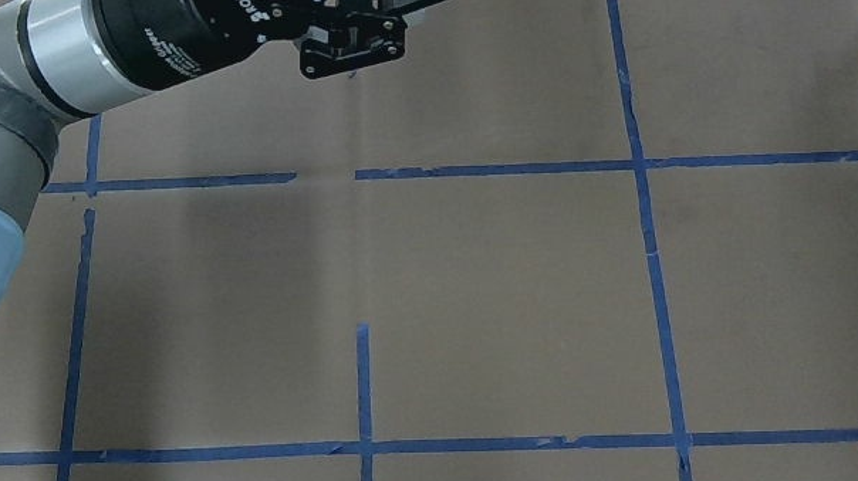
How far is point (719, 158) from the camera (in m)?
0.870
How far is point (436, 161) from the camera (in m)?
0.885
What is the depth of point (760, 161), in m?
0.866
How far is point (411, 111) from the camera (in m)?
0.905
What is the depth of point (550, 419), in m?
0.788
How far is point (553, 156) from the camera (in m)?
0.879
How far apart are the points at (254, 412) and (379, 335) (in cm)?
11.9
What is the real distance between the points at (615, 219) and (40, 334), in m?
0.501
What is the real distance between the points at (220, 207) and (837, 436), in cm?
53.2
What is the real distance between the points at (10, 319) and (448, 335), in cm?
37.0
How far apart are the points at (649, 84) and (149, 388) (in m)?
0.517
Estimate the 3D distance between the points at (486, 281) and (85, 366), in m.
0.343
